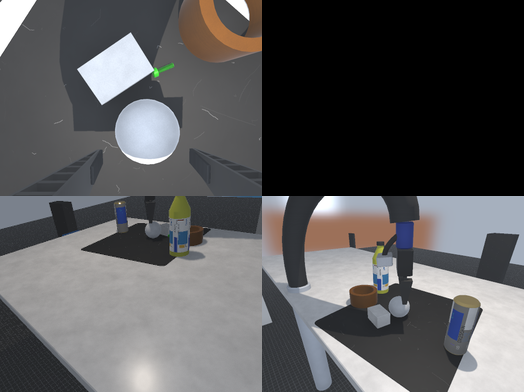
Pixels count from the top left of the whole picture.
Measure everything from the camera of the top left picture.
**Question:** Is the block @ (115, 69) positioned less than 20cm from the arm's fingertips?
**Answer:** Yes.

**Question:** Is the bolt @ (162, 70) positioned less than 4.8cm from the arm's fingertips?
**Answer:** No.

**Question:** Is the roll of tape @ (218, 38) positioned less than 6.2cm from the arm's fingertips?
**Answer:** No.

